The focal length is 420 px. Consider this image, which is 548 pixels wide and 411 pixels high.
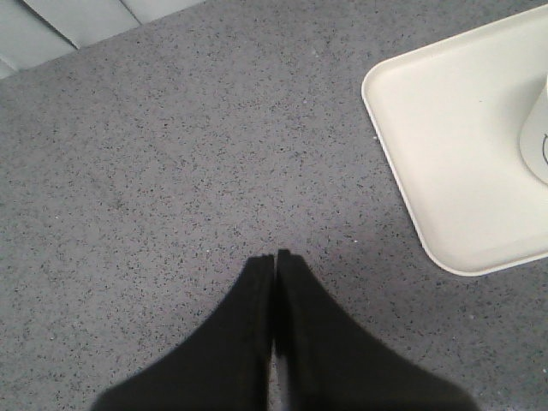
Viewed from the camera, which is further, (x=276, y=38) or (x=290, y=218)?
(x=276, y=38)

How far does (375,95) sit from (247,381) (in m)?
0.391

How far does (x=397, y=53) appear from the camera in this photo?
435 mm

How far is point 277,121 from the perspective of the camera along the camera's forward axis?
17.29 inches

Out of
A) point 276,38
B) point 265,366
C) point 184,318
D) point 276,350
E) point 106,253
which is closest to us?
point 265,366

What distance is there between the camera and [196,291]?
38.9cm

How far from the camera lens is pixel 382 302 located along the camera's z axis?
0.348 meters

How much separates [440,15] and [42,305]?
0.500 m

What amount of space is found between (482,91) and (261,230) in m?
0.244

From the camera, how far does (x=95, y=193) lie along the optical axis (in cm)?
45.8

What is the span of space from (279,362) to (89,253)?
380 mm

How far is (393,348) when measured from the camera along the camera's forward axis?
333 mm

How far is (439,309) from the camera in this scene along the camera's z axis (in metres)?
0.336

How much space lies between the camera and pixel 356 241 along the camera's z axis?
37.1 cm

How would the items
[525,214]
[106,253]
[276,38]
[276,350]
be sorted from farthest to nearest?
[276,38]
[106,253]
[525,214]
[276,350]

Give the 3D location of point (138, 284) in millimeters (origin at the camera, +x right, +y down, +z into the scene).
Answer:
(-131, 94, 405)

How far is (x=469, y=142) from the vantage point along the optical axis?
1.244ft

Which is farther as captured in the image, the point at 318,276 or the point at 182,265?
the point at 182,265

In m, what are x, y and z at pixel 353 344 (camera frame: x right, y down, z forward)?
(0.014, 0.027, 0.073)

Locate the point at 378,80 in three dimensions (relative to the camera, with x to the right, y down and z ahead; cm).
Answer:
(10.5, -10.6, 42.5)

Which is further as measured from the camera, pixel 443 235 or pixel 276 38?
pixel 276 38

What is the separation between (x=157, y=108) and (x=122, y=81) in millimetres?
69

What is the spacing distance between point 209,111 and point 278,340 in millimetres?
388
